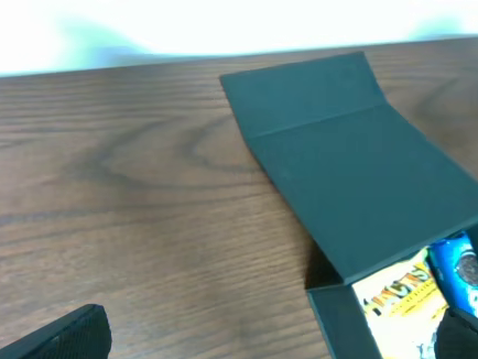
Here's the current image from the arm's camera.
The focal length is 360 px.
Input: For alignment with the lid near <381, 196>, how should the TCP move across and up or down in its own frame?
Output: right by 10.6cm, then down by 7.6cm
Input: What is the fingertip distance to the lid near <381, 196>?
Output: 27.0cm
